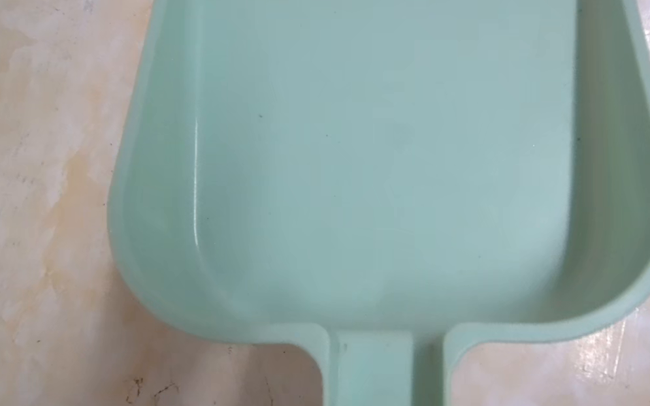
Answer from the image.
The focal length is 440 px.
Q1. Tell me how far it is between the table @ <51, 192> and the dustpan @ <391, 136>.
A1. 15.3 cm

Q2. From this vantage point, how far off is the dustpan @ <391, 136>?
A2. 13.5 cm

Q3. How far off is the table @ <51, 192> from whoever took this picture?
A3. 20.4 cm

